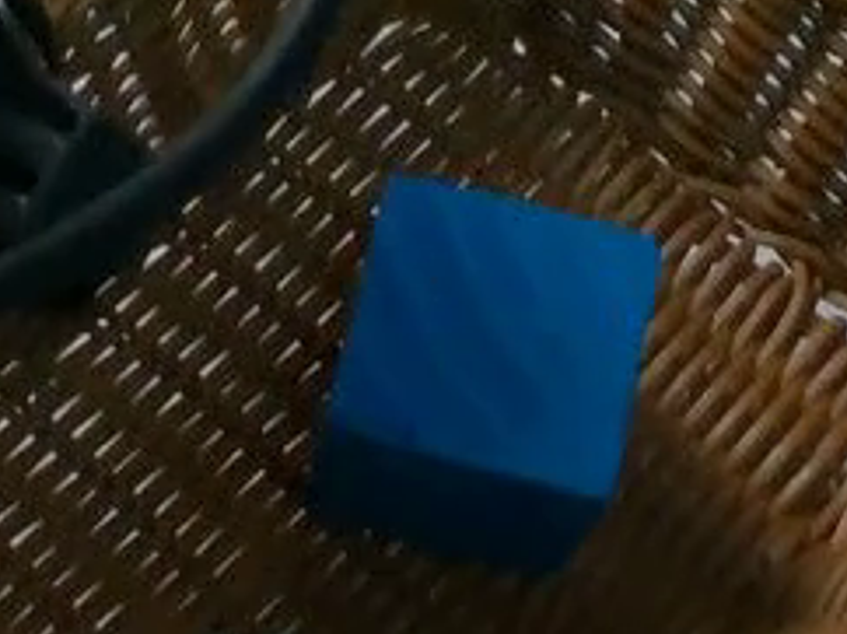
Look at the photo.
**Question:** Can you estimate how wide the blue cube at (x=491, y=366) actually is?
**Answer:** 5.2 cm

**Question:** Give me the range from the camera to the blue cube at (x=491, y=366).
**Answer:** 38.0 cm

